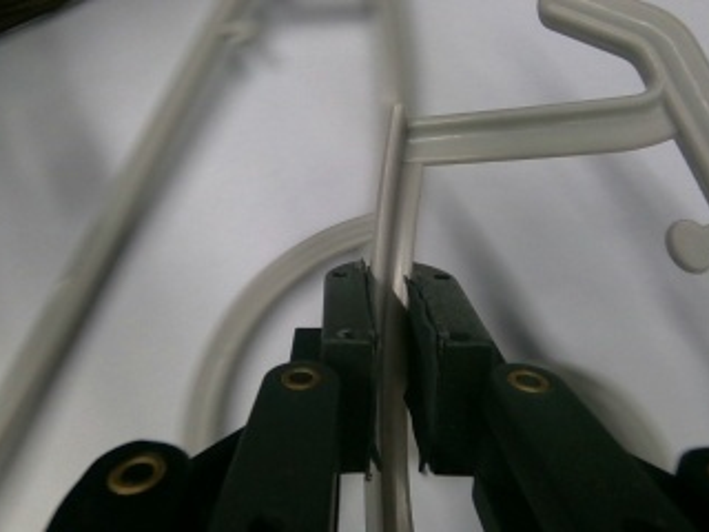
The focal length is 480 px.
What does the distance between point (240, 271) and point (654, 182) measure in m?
0.15

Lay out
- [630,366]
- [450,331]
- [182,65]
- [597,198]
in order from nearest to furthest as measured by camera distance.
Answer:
[450,331] → [630,366] → [597,198] → [182,65]

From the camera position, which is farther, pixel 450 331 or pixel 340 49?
pixel 340 49

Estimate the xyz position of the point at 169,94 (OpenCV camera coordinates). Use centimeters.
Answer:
(-7.4, -6.9, 18.9)

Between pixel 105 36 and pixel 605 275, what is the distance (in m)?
0.22

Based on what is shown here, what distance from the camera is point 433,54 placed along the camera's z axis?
0.635ft

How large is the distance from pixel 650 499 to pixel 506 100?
6.42 inches

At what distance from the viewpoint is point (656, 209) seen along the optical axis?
0.17 metres

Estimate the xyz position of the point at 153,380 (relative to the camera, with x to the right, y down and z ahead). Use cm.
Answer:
(-6.4, 3.7, 15.2)

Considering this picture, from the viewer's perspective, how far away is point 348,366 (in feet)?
0.24

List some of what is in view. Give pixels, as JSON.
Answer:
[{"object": "lifted hanger", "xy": [399, 176]}]

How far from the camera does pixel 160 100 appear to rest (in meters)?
0.19

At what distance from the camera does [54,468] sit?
14.4 cm

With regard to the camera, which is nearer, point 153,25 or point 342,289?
point 342,289

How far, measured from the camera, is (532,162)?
0.571ft

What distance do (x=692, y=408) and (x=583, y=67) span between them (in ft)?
0.42

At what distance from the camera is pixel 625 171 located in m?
0.17

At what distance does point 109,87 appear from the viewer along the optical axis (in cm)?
19.3
